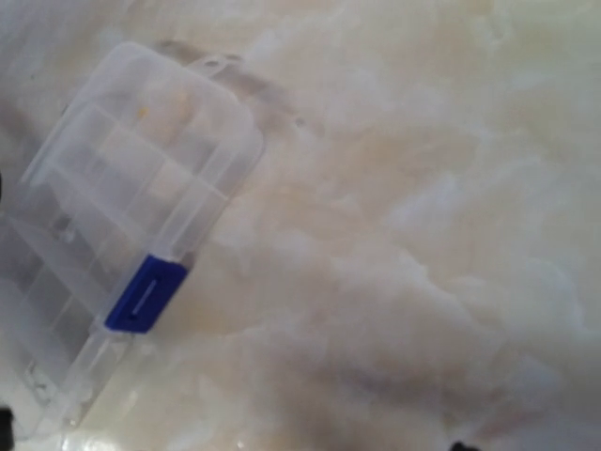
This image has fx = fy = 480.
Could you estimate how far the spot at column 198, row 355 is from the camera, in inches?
Its depth is about 5.5 inches.
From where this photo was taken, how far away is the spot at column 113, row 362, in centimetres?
Depth: 14.9 centimetres.
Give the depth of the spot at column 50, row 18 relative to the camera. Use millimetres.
Somewhere near 214 millimetres.
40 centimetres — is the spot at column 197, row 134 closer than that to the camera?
yes
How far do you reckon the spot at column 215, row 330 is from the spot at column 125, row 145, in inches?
It comes to 3.1 inches.
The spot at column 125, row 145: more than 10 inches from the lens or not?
no
